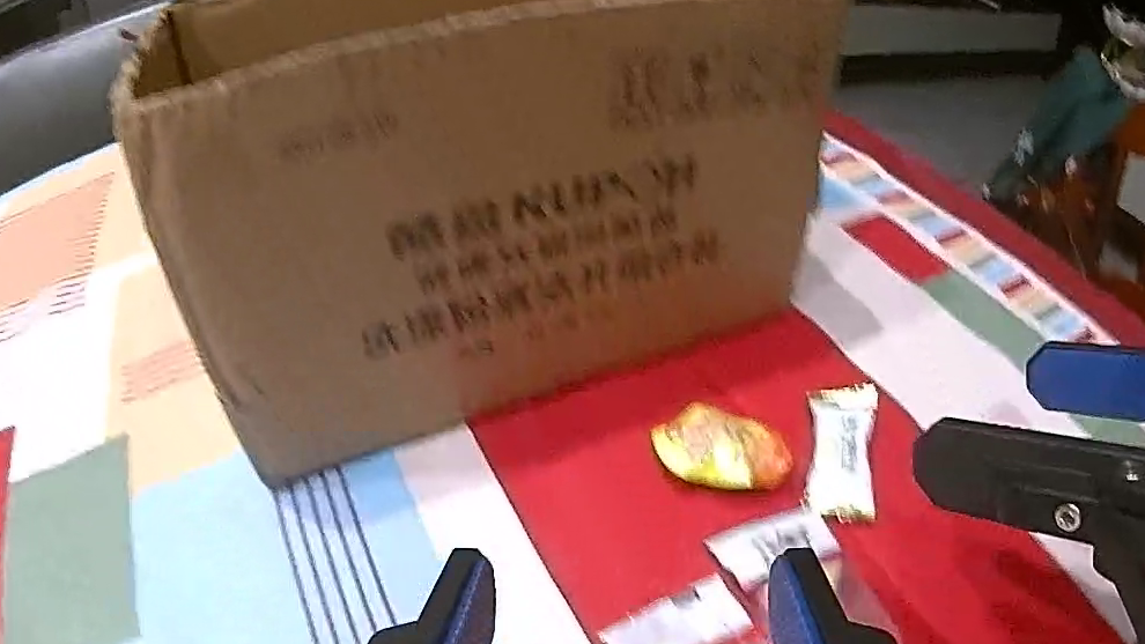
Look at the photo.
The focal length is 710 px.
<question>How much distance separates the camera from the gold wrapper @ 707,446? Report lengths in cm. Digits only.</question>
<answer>23.7</answer>
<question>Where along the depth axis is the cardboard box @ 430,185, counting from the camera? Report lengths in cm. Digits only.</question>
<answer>18.7</answer>
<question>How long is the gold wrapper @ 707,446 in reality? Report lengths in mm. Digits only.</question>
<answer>48</answer>
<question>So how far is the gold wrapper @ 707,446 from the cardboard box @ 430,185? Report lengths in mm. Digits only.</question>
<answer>122</answer>
